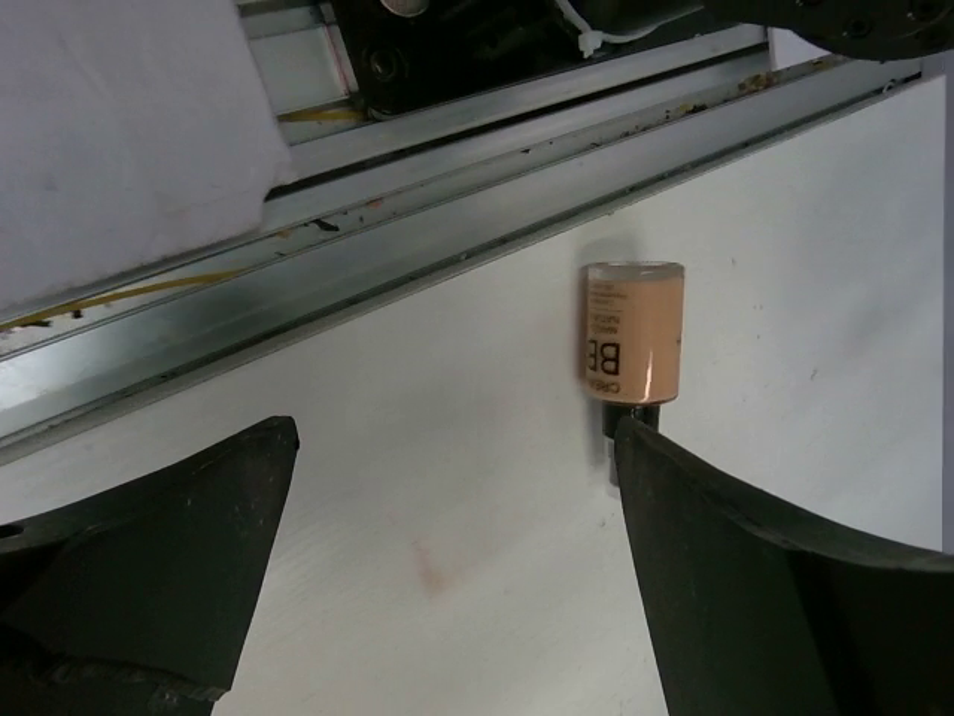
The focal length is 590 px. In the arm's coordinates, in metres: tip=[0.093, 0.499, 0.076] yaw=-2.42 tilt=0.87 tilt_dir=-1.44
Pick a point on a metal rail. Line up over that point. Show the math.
Metal rail: at (374, 240)
Going straight down, the gripper lands at: (365, 387)
Gap right in the picture ≈ 0.008 m
Gap up in the picture ≈ 0.048 m
Picture right, in the arm's axes = (cos(yaw), sin(yaw)) = (cos(-2.42), sin(-2.42)) = (-0.751, -0.661)
Picture up, in the arm's axes = (-sin(yaw), cos(yaw)) = (0.661, -0.751)
Move = gap right * picture right + gap up * picture up = 0.008 * (-0.751, -0.661) + 0.048 * (0.661, -0.751) = (0.026, -0.041) m
New position = tip + move = (0.093, 0.499) + (0.026, -0.041) = (0.119, 0.458) m
Length of the move = sqrt(0.026^2 + (-0.041)^2) = 0.049 m
Lined up before the move (within 0.02 m)? 0.049 >= 0.02, so no
